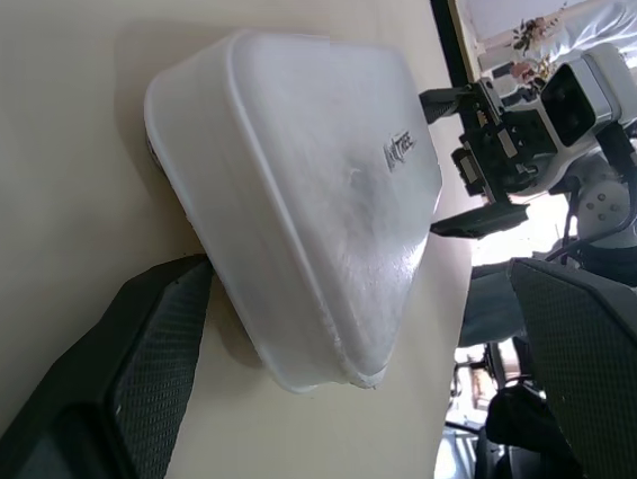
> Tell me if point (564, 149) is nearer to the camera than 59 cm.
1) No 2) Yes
2
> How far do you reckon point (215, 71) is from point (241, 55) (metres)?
0.006 m.
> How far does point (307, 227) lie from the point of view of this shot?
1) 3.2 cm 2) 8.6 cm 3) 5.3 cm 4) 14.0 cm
2
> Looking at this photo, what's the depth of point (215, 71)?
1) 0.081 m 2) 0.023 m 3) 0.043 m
1
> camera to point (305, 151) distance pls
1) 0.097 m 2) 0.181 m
1
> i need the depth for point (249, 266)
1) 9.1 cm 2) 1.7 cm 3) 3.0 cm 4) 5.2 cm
1
